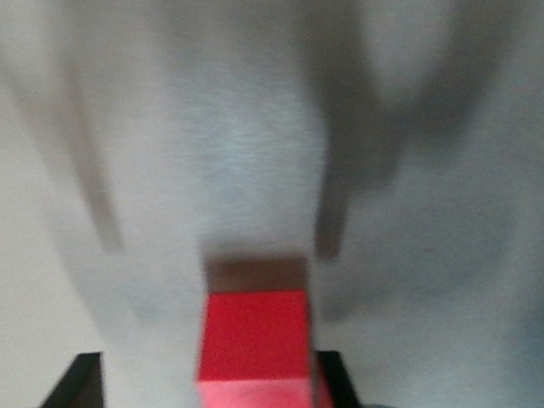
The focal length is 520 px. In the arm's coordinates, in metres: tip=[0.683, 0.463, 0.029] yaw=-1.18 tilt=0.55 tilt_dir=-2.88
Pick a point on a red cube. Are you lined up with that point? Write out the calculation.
Red cube: at (253, 359)
Spot straight below the gripper: (209, 372)
Error right in the image ≈ 0.014 m
Error up in the image ≈ 0.005 m
Image right, in the arm's axes = (cos(yaw), sin(yaw)) = (cos(-1.18), sin(-1.18)) = (0.381, -0.925)
Image up, in the arm's axes = (-sin(yaw), cos(yaw)) = (0.925, 0.381)
Move = error right · image right + error up · image up = 0.014 · (0.381, -0.925) + 0.005 · (0.925, 0.381) = (0.010, -0.011) m
New position = tip + move = (0.683, 0.463) + (0.010, -0.011) = (0.693, 0.452) m
Length of the move = √(0.010² + (-0.011)²) = 0.015 m
Lined up (within 0.02 m)? 0.015 < 0.02, so yes
